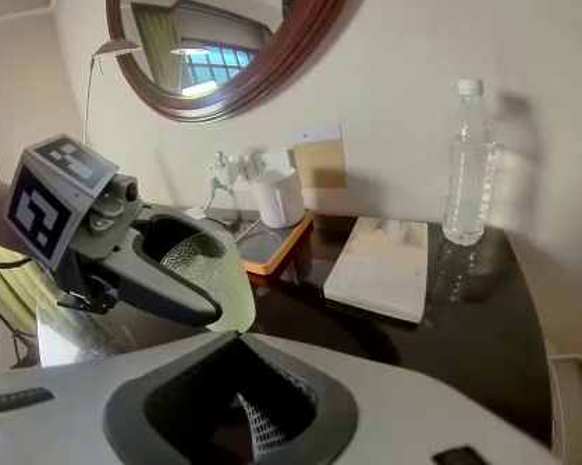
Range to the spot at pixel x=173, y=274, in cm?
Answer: About 13.4 cm.
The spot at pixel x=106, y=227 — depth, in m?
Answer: About 0.116 m.
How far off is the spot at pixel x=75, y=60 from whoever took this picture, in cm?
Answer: About 52.1 cm.
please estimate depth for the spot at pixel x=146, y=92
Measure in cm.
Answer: About 45.3 cm.
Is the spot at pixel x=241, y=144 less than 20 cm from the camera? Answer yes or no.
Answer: No.
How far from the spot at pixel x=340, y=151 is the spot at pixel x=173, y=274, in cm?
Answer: About 35.0 cm.
